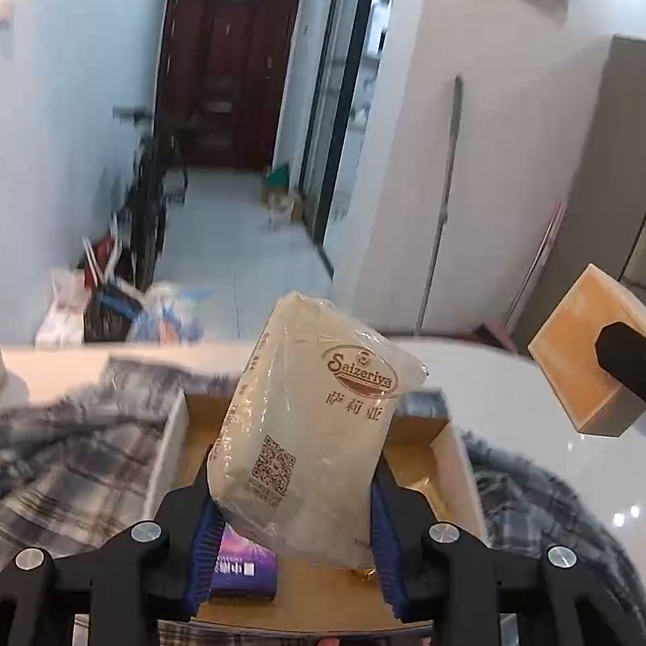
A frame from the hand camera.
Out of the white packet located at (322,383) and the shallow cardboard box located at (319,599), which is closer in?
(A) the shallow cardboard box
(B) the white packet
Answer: (B)
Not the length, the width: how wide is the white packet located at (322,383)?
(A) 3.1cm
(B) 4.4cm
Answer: (B)
